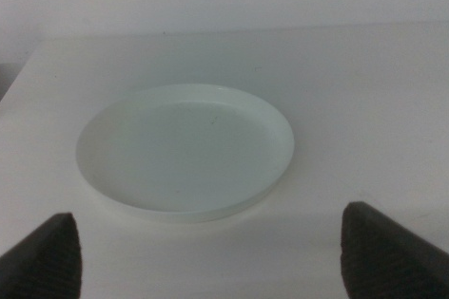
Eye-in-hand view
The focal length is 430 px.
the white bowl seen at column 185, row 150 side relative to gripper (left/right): left
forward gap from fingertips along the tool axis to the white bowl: 25.6 cm
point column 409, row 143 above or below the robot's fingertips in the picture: above
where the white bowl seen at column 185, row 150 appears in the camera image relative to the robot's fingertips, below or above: above
